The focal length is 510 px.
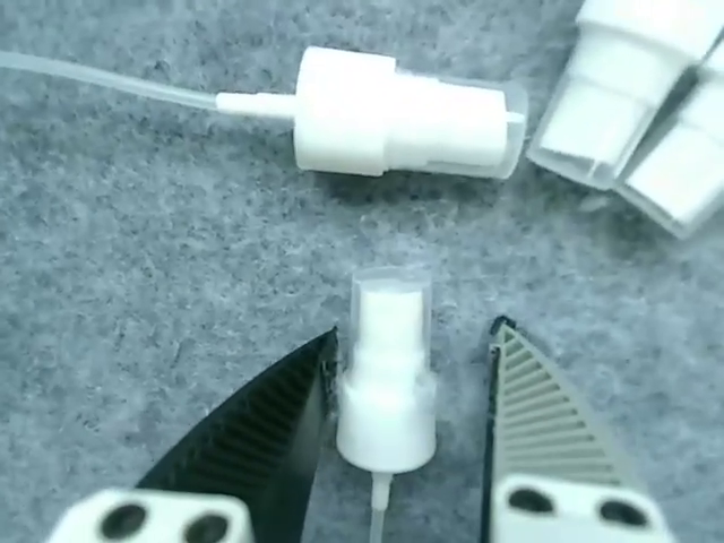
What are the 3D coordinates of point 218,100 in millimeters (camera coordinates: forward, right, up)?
(94, -26, 31)

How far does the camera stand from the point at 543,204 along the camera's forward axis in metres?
0.10

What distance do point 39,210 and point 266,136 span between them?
0.06m

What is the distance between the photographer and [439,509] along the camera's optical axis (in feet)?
0.43

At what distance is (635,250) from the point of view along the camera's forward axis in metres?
0.10

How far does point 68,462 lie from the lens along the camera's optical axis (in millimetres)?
146

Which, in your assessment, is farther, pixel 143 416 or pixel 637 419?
pixel 143 416

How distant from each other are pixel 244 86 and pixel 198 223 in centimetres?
3.2

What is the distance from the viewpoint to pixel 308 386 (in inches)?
4.20

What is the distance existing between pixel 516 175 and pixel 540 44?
2.4cm

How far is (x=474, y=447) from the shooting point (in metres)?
0.12

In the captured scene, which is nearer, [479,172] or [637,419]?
[479,172]

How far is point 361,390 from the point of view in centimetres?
10.8

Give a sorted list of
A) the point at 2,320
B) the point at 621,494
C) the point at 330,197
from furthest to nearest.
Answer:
the point at 2,320
the point at 330,197
the point at 621,494

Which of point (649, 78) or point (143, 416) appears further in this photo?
point (143, 416)

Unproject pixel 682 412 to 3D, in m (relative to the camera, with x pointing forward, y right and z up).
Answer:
(0.112, 0.070, -0.031)

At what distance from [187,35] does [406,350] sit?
0.08m

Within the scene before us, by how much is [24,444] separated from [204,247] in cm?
8.7

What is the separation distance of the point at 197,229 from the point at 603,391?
0.10 meters

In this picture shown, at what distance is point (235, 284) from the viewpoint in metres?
0.12

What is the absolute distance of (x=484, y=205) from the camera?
0.10 metres

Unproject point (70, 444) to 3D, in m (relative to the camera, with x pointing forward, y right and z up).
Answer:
(0.143, -0.081, -0.048)

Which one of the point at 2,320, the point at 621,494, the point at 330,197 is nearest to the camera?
the point at 621,494
